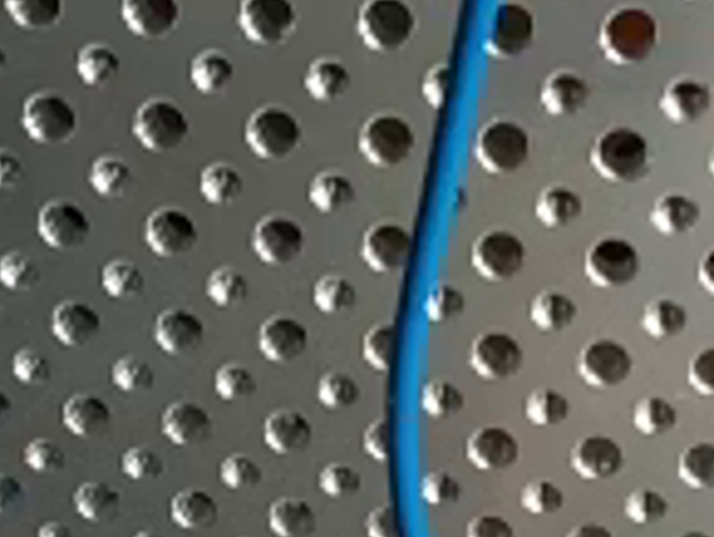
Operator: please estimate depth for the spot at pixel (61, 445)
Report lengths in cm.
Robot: 29.6 centimeters
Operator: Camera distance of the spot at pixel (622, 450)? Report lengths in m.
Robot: 0.274 meters
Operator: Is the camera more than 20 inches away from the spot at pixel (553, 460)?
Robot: no
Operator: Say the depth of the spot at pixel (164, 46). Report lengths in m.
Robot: 0.258 meters
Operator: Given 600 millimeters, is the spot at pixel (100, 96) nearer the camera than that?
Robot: yes
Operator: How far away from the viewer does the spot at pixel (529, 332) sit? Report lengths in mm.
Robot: 267 millimeters
